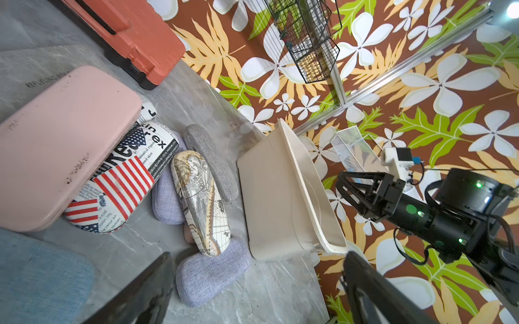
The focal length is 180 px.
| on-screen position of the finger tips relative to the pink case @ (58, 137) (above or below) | below |
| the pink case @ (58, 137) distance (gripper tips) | 212 mm |
